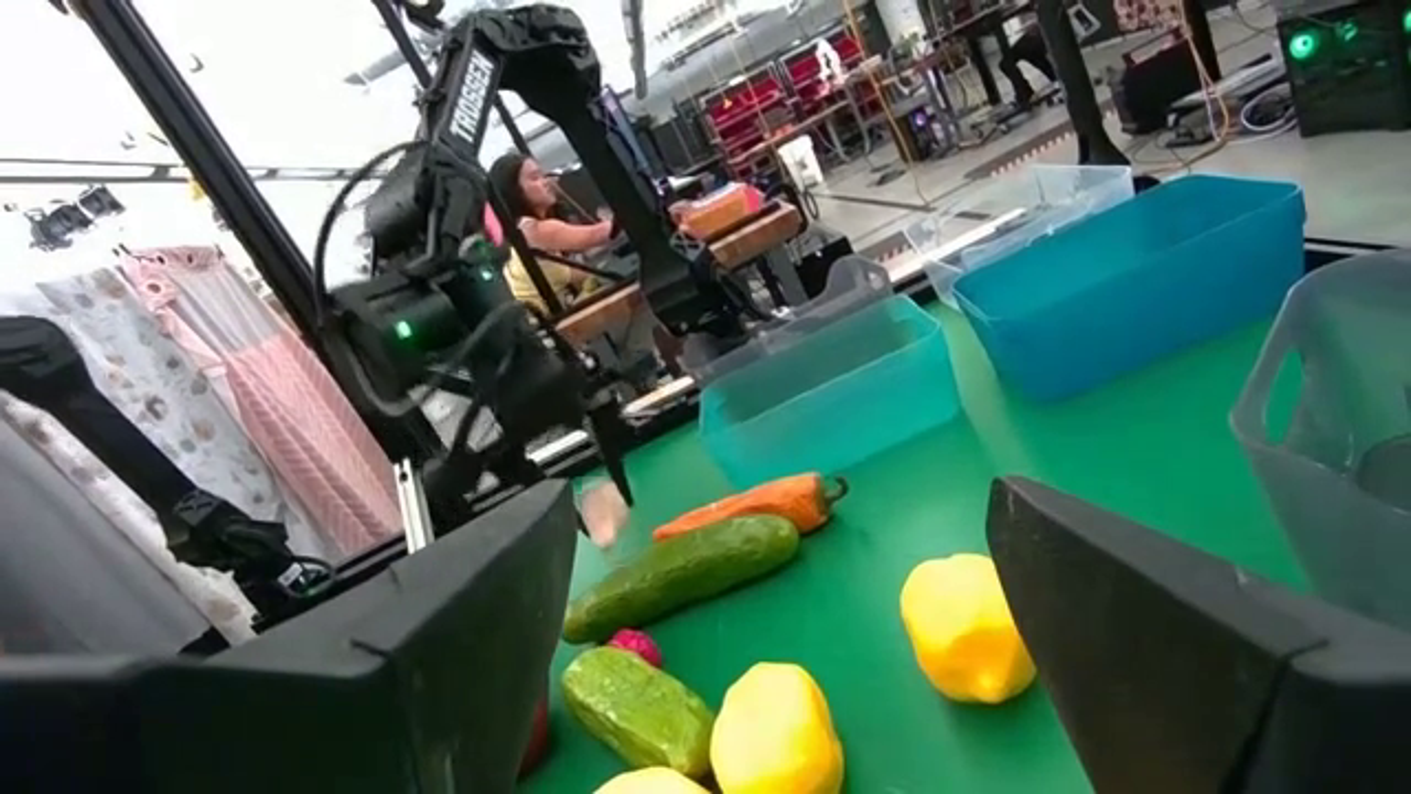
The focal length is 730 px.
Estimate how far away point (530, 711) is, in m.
0.091
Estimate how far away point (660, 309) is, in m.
0.747
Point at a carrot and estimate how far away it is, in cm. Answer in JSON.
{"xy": [790, 497], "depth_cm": 48.2}
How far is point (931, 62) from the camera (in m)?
4.490
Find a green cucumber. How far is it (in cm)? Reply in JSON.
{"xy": [697, 563], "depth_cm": 45.3}
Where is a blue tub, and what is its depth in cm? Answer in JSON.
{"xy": [1178, 265], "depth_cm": 45.4}
